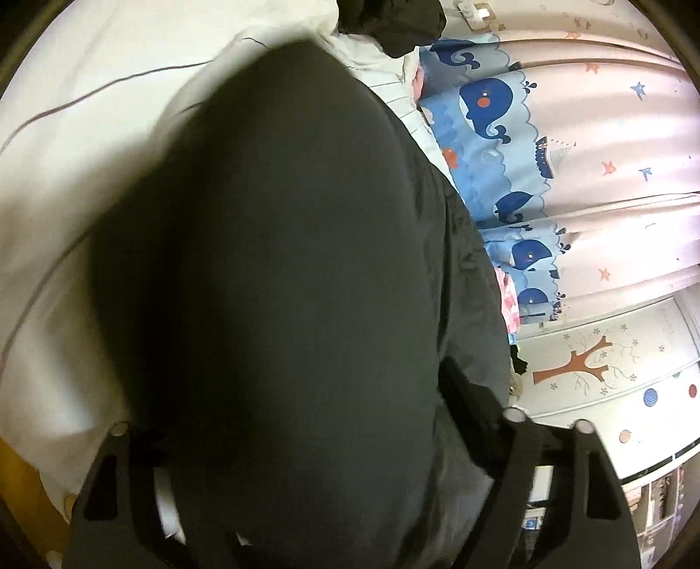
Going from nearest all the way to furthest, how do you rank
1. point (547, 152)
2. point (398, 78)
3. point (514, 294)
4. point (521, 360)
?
point (398, 78) < point (547, 152) < point (514, 294) < point (521, 360)

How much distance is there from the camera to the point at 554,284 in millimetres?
1207

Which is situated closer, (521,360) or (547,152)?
(547,152)

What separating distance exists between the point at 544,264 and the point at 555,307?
457 millimetres

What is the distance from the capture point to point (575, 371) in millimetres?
1248

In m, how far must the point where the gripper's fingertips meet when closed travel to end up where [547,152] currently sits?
1.266

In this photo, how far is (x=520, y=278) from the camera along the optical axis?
1242 mm

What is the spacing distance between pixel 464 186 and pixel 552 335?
1.315 m

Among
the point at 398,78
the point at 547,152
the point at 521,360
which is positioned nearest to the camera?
the point at 398,78

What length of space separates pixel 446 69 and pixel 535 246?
2.858ft

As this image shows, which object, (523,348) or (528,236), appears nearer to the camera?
(528,236)

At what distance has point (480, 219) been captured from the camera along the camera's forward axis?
117.2 cm

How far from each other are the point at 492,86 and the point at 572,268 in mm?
1002

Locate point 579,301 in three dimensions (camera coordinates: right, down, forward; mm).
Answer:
(1411, 68, 1216)

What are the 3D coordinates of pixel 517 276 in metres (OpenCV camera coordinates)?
(0.880, -0.074, 1.224)

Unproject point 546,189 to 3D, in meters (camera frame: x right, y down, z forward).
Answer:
(0.911, -0.471, 0.945)

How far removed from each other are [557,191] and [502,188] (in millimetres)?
307

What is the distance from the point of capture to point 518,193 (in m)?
1.011

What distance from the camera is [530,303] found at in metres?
1.355

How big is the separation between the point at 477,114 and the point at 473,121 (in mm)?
37

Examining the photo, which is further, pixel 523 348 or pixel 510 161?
pixel 523 348

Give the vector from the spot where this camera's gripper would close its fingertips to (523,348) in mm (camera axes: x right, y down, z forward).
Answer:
(1237, 386, 1487)

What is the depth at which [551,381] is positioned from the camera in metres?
1.330

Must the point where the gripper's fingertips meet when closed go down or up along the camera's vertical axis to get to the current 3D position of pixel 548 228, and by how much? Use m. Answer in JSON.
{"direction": "up", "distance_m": 0.316}

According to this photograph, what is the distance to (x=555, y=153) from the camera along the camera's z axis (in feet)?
2.630

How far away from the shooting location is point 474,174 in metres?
1.002
